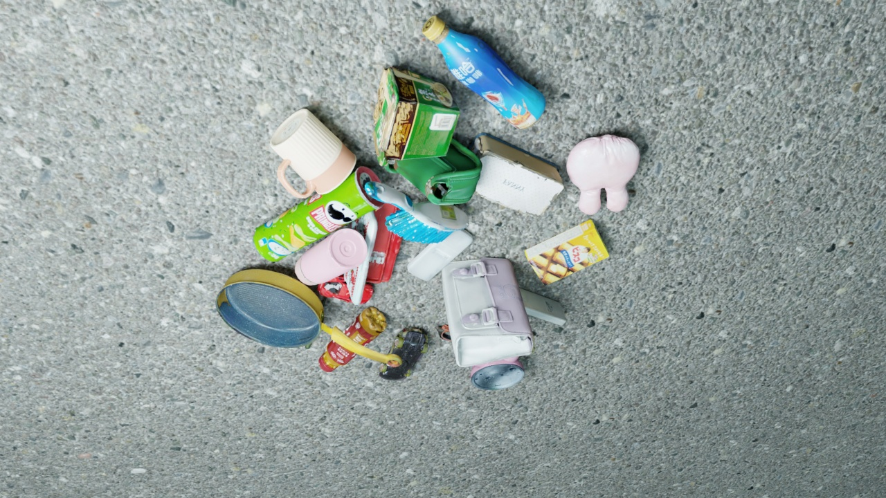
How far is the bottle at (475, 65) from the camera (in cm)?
92.5
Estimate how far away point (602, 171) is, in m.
1.06
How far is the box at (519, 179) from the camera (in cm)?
106.4
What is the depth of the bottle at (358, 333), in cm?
128.9
